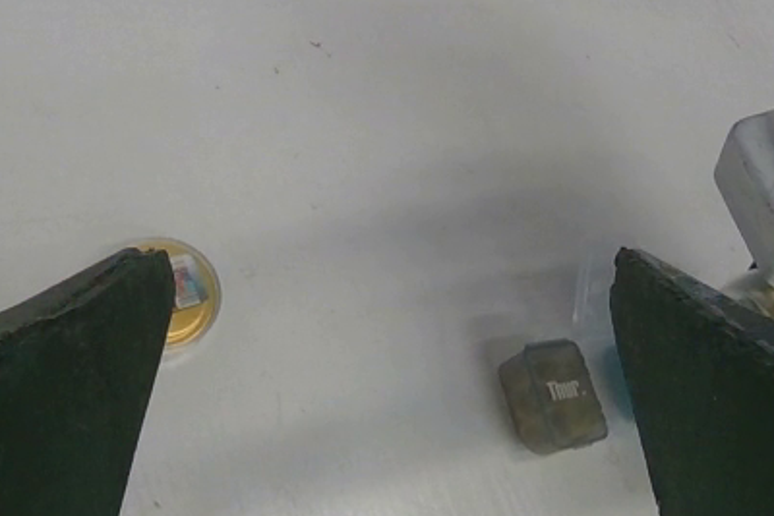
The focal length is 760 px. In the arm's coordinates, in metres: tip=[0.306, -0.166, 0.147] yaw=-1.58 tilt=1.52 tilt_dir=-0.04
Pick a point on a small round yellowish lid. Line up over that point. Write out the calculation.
Small round yellowish lid: at (198, 288)
Where the gripper would land: (220, 443)
Gap right in the picture: about -0.017 m
Gap up in the picture: about 0.044 m
Picture right, in the arm's axes = (cos(yaw), sin(yaw)) = (cos(-1.58), sin(-1.58)) = (-0.009, -1.000)
Picture up, in the arm's axes = (-sin(yaw), cos(yaw)) = (1.000, -0.009)
Move = gap right * picture right + gap up * picture up = -0.017 * (-0.009, -1.000) + 0.044 * (1.000, -0.009) = (0.044, 0.017) m
Target = tip + move = (0.306, -0.166) + (0.044, 0.017) = (0.350, -0.149) m
Distance to move = sqrt(0.044^2 + 0.017^2) = 0.047 m
Already lined up (within 0.02 m)? 0.047 >= 0.02, so no
